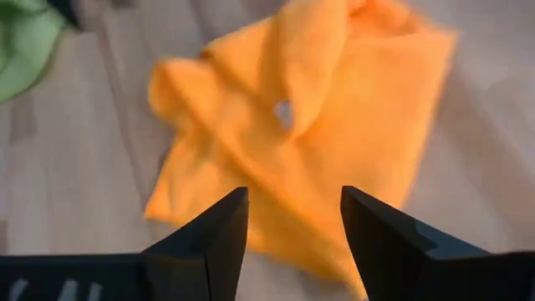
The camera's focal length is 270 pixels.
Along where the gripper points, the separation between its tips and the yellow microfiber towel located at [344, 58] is 12.7 centimetres.
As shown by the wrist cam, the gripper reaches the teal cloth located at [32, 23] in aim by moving up.
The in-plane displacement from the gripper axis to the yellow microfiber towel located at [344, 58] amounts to 4.6 centimetres right and 4.9 centimetres up.
